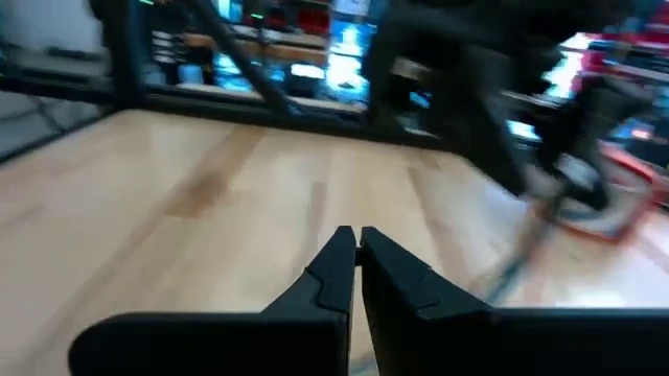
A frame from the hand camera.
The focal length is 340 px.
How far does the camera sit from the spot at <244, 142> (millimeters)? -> 405 mm.
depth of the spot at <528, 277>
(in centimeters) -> That's 25.9 cm.
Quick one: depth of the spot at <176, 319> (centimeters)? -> 3.5 cm.
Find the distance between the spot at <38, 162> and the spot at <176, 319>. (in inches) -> They're about 14.4 in apart.
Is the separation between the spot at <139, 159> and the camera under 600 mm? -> Yes
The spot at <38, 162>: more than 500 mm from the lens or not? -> No
